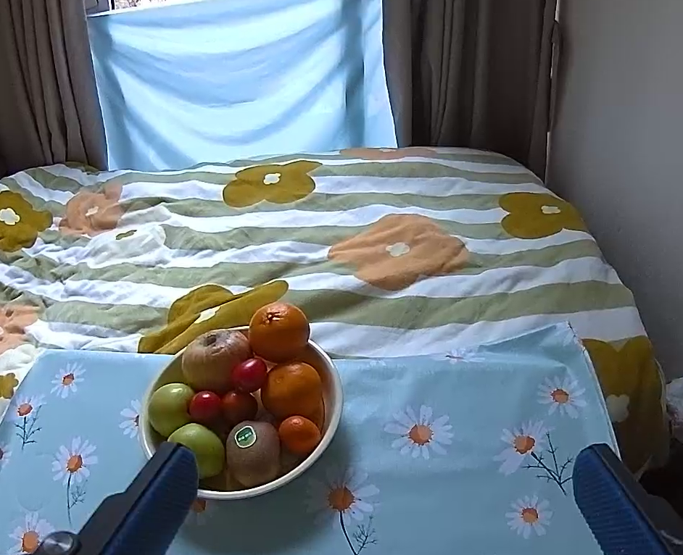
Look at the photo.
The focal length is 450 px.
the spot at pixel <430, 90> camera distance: 1.41 m
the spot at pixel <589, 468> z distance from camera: 0.10 m
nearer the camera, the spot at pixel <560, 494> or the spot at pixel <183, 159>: the spot at pixel <560, 494>
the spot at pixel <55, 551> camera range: 0.06 m
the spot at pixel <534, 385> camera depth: 0.42 m
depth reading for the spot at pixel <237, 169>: 1.30 m
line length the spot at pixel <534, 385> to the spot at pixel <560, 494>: 0.13 m
